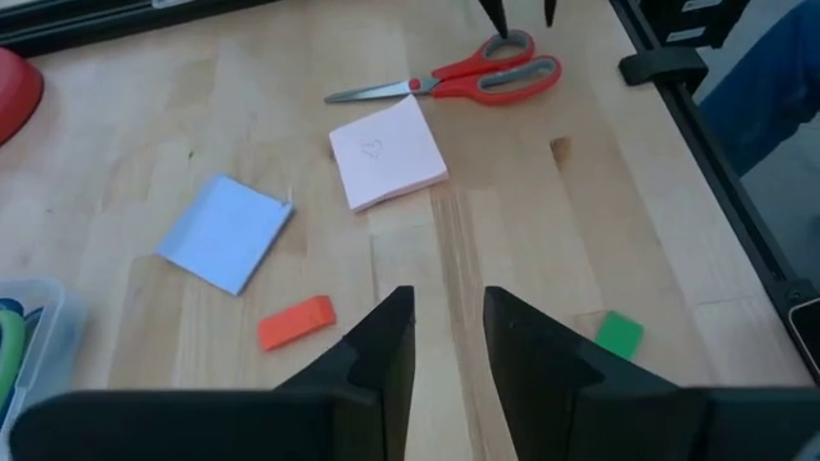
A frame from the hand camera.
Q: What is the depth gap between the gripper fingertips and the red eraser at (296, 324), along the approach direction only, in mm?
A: Close to 135 mm.
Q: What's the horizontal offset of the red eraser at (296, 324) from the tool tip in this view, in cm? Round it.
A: Roughly 9 cm to the left for the red eraser at (296, 324).
